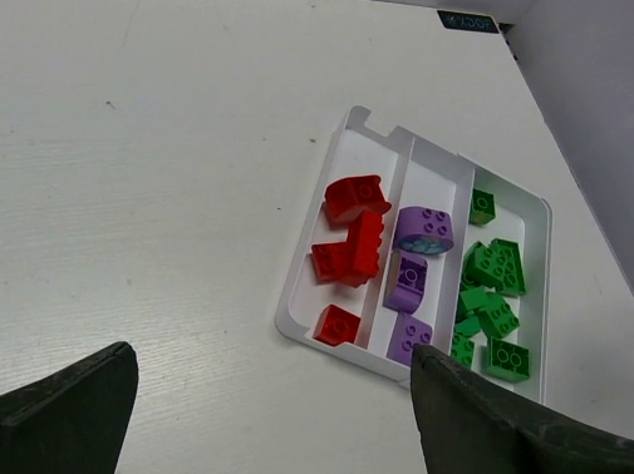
The green lego @ (506,360) should sit in the middle of the final image. Adding canvas is not allowed, only trimming: which side, left or right?
Left

Which direction, left or right, would you tug the green lego @ (506,360) to get it nearer the middle of the image?
Left

Of the two sideways gaps around the green brick @ (497,320), is the gap to the left border the smaller one?
No

Poking the green brick @ (497,320) so it moves away from the image's vertical centre line: right or left side?
Left

